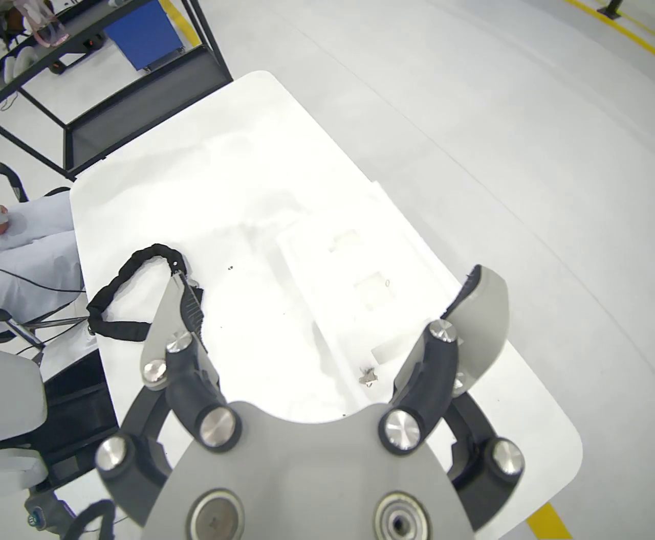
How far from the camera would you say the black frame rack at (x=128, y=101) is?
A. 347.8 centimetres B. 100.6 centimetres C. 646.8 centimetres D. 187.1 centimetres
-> B
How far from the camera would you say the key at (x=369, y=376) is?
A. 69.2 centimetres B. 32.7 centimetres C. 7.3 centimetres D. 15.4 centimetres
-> B
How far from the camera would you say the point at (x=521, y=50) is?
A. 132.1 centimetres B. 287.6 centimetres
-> A
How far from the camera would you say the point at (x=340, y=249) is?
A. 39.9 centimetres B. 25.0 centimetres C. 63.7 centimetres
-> A
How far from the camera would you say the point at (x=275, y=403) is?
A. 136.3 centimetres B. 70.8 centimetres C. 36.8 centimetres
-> C
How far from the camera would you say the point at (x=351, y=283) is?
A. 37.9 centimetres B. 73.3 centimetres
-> A
